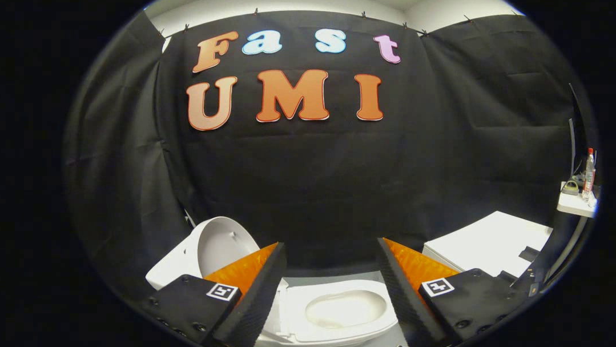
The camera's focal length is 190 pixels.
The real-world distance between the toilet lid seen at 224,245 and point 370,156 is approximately 85.4 cm.
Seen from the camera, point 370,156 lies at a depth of 98.1 cm.
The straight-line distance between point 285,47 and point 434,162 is 126.3 cm.
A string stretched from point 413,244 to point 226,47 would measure 197.4 cm.
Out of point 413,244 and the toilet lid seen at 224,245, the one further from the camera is point 413,244.
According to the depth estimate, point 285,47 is 87.7 cm from the camera.
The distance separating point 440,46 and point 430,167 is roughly 124.0 cm.
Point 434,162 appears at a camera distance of 101.8 cm.
